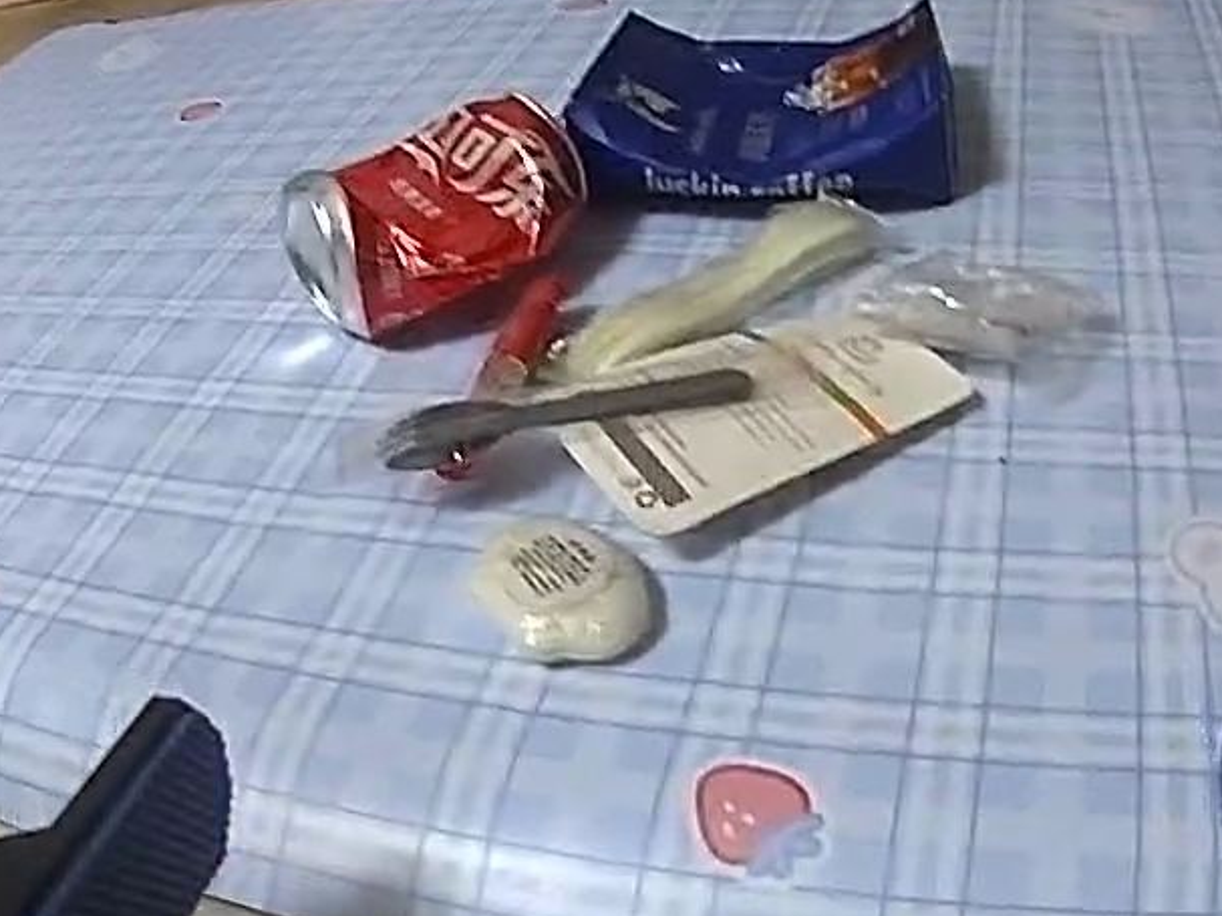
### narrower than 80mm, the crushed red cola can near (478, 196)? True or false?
False

